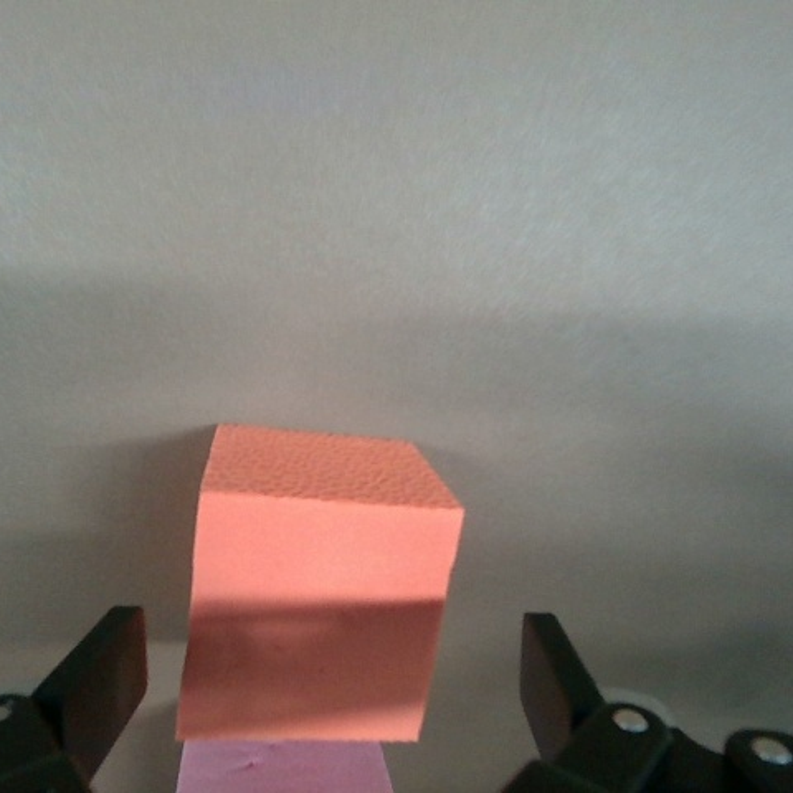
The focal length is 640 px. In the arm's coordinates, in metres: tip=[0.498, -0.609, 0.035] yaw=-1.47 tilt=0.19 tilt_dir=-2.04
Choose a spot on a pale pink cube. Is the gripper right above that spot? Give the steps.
Pale pink cube: at (283, 767)
Going straight down, the gripper lands at: (335, 645)
Offset right in the picture: about -0.015 m
Offset up in the picture: about -0.046 m
Picture right, in the arm's axes = (cos(yaw), sin(yaw)) = (cos(-1.47), sin(-1.47)) = (0.101, -0.995)
Picture up, in the arm's axes = (-sin(yaw), cos(yaw)) = (0.995, 0.101)
Move = offset right * picture right + offset up * picture up = -0.015 * (0.101, -0.995) + (-0.046) * (0.995, 0.101) = (-0.047, 0.010) m
Target = tip + move = (0.498, -0.609) + (-0.047, 0.010) = (0.451, -0.599) m
Length of the move = sqrt((-0.047)^2 + 0.010^2) = 0.048 m
Lined up (within 0.02 m)? 0.048 >= 0.02, so no
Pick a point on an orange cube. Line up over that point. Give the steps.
Orange cube: at (319, 577)
Going straight down, the gripper lands at: (335, 645)
Offset right in the picture: about -0.004 m
Offset up in the picture: about 0.029 m
Picture right, in the arm's axes = (cos(yaw), sin(yaw)) = (cos(-1.47), sin(-1.47)) = (0.101, -0.995)
Picture up, in the arm's axes = (-sin(yaw), cos(yaw)) = (0.995, 0.101)
Move = offset right * picture right + offset up * picture up = -0.004 * (0.101, -0.995) + 0.029 * (0.995, 0.101) = (0.028, 0.007) m
Target = tip + move = (0.498, -0.609) + (0.028, 0.007) = (0.526, -0.602) m
Length of the move = sqrt(0.028^2 + 0.007^2) = 0.029 m
Lined up to begin with (within 0.02 m)? 0.029 >= 0.02, so no
